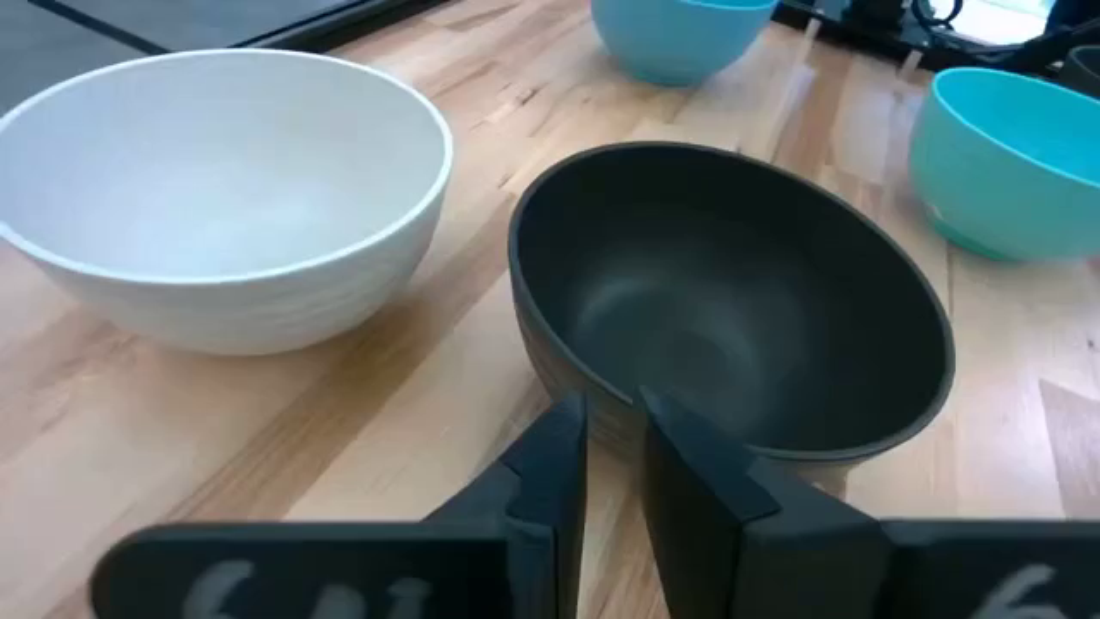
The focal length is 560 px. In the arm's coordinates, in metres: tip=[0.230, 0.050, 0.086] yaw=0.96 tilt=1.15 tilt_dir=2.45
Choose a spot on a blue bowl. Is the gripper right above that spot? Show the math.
Blue bowl: pixel (1025, 164)
Spot straight below the gripper: (532, 592)
Gap right in the picture ~ 0.237 m
Gap up in the picture ~ 0.192 m
Picture right, in the arm's axes = (cos(yaw), sin(yaw)) = (cos(0.96), sin(0.96)) = (0.574, 0.819)
Picture up, in the arm's axes = (-sin(yaw), cos(yaw)) = (-0.819, 0.574)
Move = gap right * picture right + gap up * picture up = 0.237 * (0.574, 0.819) + 0.192 * (-0.819, 0.574) = (-0.021, 0.304) m
Target = tip + move = (0.230, 0.050) + (-0.021, 0.304) = (0.209, 0.354) m
Length of the move = sqrt((-0.021)**2 + 0.304**2) = 0.305 m
Lined up (within 0.02 m)? 0.305 >= 0.02, so no
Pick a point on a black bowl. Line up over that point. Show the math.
Black bowl: pixel (712, 286)
Spot straight below the gripper: (532, 592)
Gap right in the picture ~ 0.073 m
Gap up in the picture ~ 0.124 m
Picture right, in the arm's axes = (cos(yaw), sin(yaw)) = (cos(0.96), sin(0.96)) = (0.574, 0.819)
Picture up, in the arm's axes = (-sin(yaw), cos(yaw)) = (-0.819, 0.574)
Move = gap right * picture right + gap up * picture up = 0.073 * (0.574, 0.819) + 0.124 * (-0.819, 0.574) = (-0.060, 0.131) m
Target = tip + move = (0.230, 0.050) + (-0.060, 0.131) = (0.170, 0.181) m
Length of the move = sqrt((-0.060)**2 + 0.131**2) = 0.144 m
Lined up already (within 0.02 m)? 0.144 >= 0.02, so no
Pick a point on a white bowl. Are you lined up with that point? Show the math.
White bowl: pixel (224, 174)
Spot straight below the gripper: (532, 592)
Gap right in the picture ~ -0.152 m
Gap up in the picture ~ 0.160 m
Picture right, in the arm's axes = (cos(yaw), sin(yaw)) = (cos(0.96), sin(0.96)) = (0.574, 0.819)
Picture up, in the arm's axes = (-sin(yaw), cos(yaw)) = (-0.819, 0.574)
Move = gap right * picture right + gap up * picture up = -0.152 * (0.574, 0.819) + 0.160 * (-0.819, 0.574) = (-0.218, -0.033) m
Target = tip + move = (0.230, 0.050) + (-0.218, -0.033) = (0.012, 0.017) m
Length of the move = sqrt((-0.218)**2 + (-0.033)**2) = 0.220 m
Lined up (within 0.02 m)? 0.220 >= 0.02, so no
